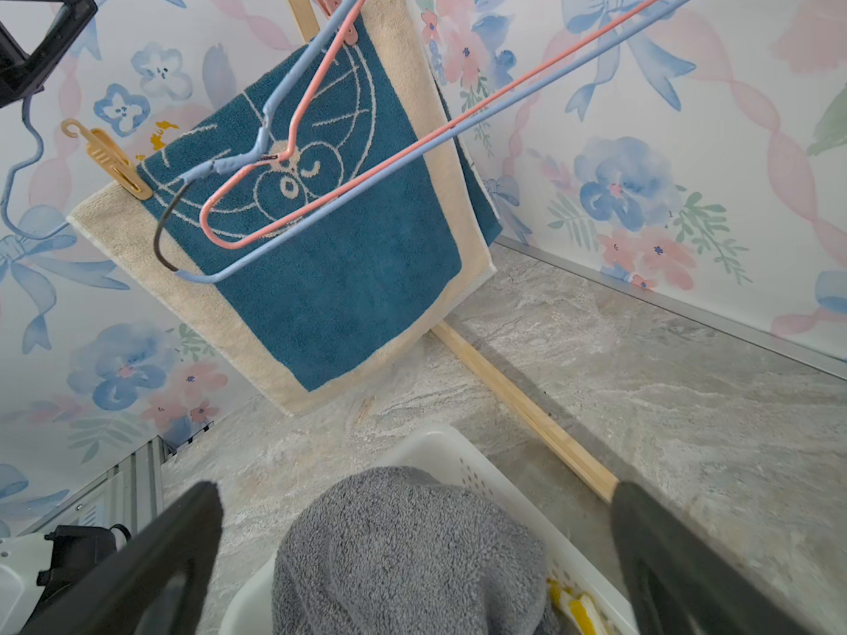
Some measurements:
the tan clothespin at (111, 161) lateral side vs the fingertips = left
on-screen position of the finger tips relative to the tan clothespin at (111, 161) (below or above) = below
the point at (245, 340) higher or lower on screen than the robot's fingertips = higher
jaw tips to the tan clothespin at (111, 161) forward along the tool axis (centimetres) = 28.5
